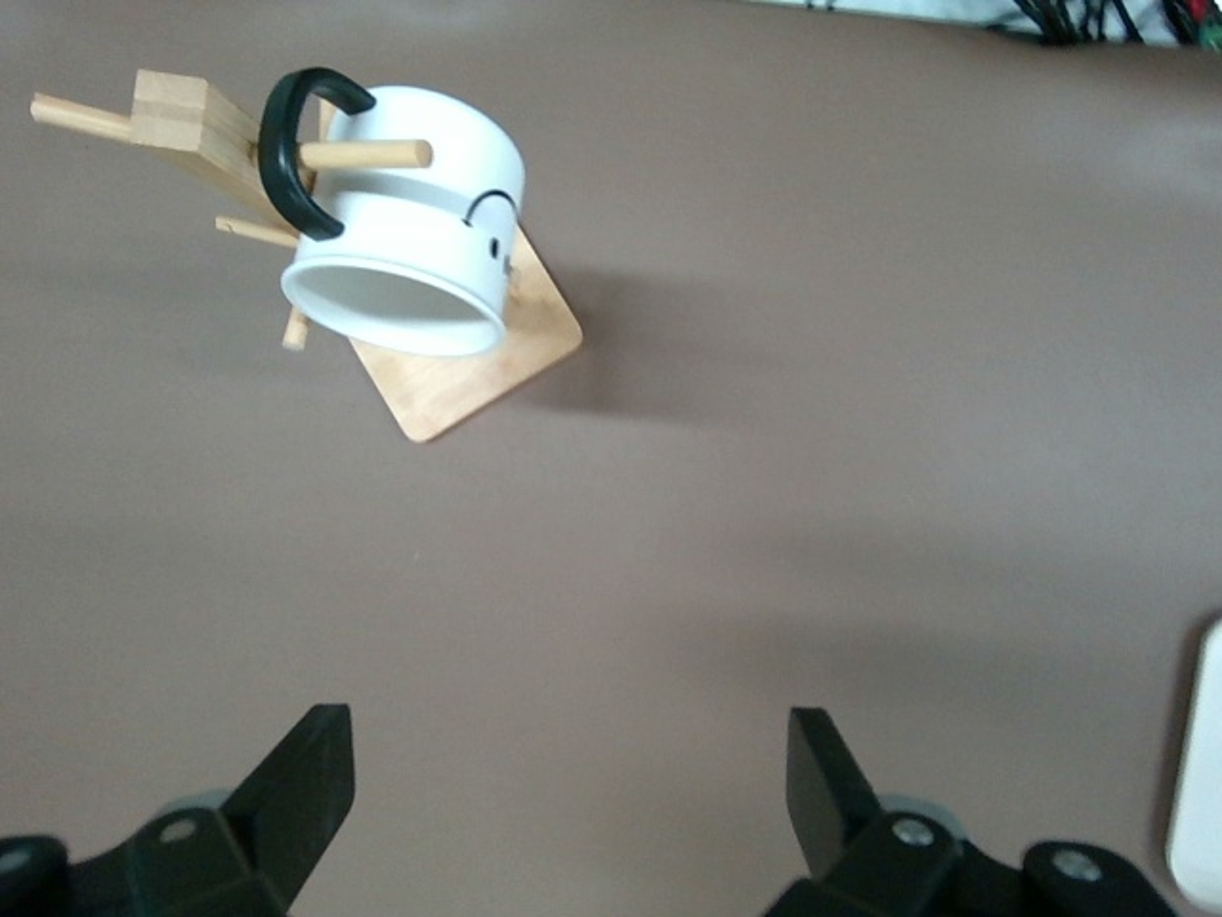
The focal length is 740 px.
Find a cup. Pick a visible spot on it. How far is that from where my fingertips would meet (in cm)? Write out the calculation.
Where the fingertips would meet: at (570, 746), depth ≈ 16.4 cm
Cup: at (401, 266), depth ≈ 28.3 cm
Ahead = object depth - fingertip depth = 28.3 - 16.4 = 11.9 cm
Right of the fingertips ≈ -7.2 cm
Down from the fingertips ≈ -13.9 cm
Straight-line distance = √(ahead² + right² + down²) = √(11.9² + (-7.2)² + (-13.9)²) = 19.7 cm
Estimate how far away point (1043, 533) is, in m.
0.558
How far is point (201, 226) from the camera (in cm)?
59.1
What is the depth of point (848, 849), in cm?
10.4
